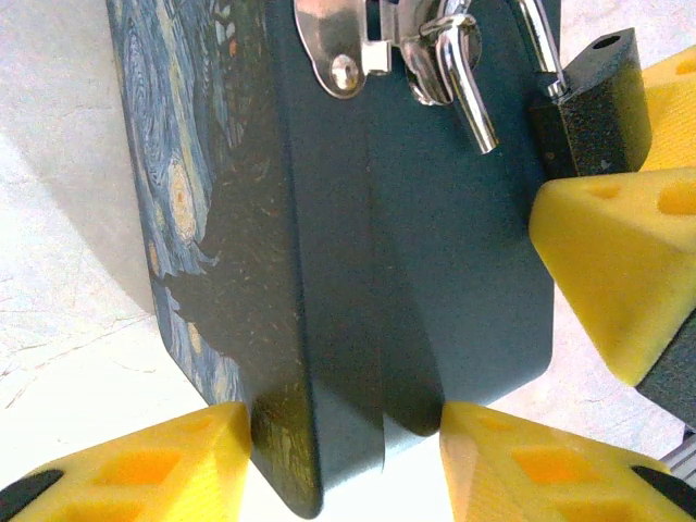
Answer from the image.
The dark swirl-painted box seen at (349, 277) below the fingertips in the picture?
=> no
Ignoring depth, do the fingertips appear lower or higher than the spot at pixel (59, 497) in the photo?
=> higher
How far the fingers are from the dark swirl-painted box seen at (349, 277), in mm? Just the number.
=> 40
